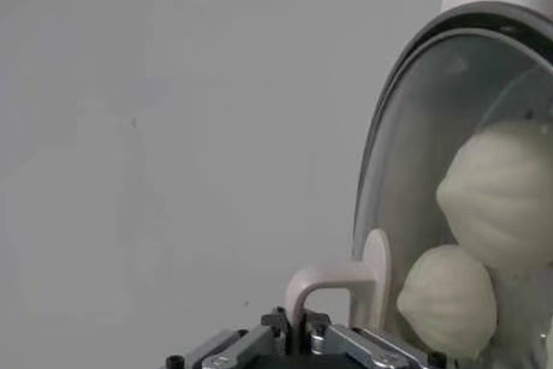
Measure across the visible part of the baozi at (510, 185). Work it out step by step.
Real size ≈ 6.9 cm
Opposite edges: (483, 131), (549, 262)
Size in the image = √((549 − 483)² + (262 − 131)²) = 147 px
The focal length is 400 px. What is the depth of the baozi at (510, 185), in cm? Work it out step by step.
Depth = focal length × real size / size in the image = 400 × 6.9 / 147 = 18.8 cm
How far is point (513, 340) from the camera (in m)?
0.238
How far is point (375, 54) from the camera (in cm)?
47.5
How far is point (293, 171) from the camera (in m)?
0.488
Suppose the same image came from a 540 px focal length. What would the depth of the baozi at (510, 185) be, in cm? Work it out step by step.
Depth = focal length × real size / size in the image = 540 × 6.9 / 147 = 25.3 cm
